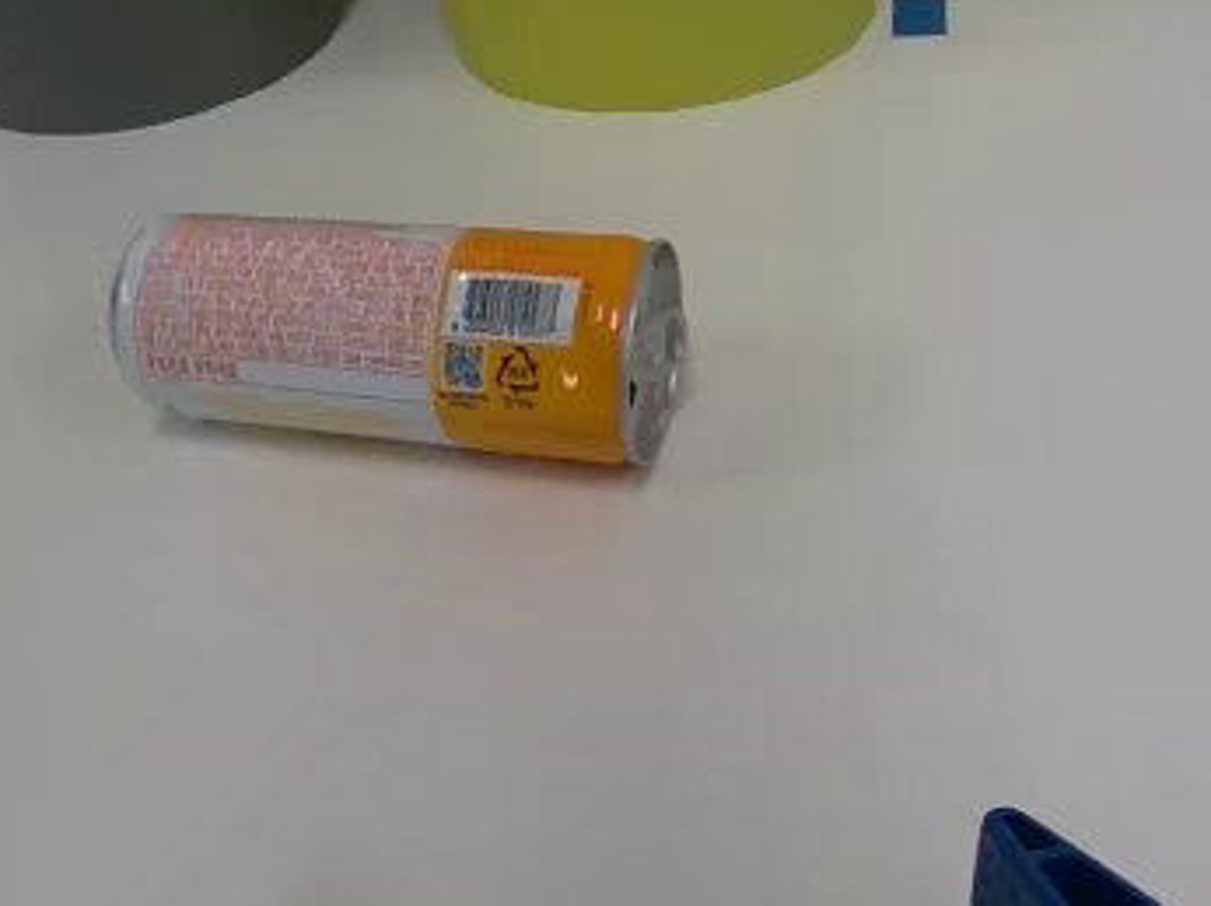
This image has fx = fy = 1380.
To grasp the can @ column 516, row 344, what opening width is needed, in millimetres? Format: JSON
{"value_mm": 49}
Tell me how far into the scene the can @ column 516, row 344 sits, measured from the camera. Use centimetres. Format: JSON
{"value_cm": 30}
